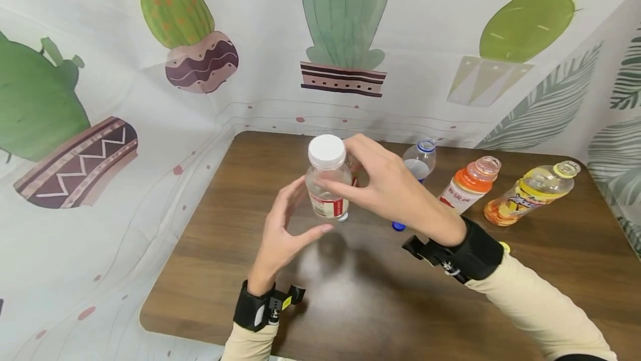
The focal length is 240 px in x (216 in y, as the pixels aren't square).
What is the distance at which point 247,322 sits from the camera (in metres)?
0.335

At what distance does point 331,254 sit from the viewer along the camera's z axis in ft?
1.732

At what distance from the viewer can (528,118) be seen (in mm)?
566

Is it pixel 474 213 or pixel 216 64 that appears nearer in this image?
pixel 216 64

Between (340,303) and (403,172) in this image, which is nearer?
(403,172)

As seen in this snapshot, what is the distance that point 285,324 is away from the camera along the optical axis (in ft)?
1.490

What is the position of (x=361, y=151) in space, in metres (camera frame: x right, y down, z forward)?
(0.040, -0.036, 0.266)

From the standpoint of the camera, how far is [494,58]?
0.445 metres

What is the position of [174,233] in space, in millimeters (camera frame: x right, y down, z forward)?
(-353, 135, 562)

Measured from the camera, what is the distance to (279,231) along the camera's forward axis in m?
0.344

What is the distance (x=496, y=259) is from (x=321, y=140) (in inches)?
9.18

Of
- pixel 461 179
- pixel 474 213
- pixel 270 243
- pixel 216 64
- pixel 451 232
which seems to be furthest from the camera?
pixel 474 213

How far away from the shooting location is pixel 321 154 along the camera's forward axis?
252 millimetres

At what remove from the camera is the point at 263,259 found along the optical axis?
34.5 centimetres

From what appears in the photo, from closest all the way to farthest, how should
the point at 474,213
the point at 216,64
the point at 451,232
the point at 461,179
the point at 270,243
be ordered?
1. the point at 451,232
2. the point at 270,243
3. the point at 461,179
4. the point at 216,64
5. the point at 474,213

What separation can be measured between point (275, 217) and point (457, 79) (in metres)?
0.476

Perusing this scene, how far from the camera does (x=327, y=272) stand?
51.1 cm

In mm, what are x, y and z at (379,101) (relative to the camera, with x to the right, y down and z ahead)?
(130, -215, 580)

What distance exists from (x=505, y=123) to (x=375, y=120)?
0.314 meters

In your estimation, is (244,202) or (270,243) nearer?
(270,243)

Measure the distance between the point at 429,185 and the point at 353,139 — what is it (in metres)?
0.529

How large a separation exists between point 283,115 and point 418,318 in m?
0.620

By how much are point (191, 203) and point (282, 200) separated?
1.233 feet
